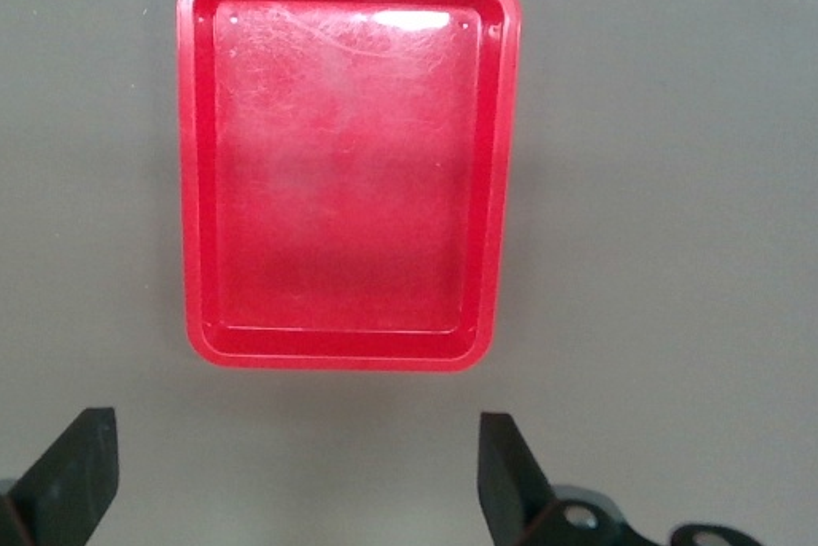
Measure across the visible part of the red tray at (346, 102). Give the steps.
Actual span: about 26.3 cm
Edge pixels: (181, 163), (506, 173)
Apparent span = sqrt((506 - 181)^2 + (173 - 163)^2) = 325 px
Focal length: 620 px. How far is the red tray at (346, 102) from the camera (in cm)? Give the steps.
Depth = focal length * actual span / apparent span = 620 * 26.3 / 325 = 50.2 cm
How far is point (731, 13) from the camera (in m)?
0.498
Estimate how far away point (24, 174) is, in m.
0.527
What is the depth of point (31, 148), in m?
0.522
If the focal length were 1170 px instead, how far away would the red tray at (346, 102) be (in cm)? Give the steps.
Depth = focal length * actual span / apparent span = 1170 * 26.3 / 325 = 94.7 cm
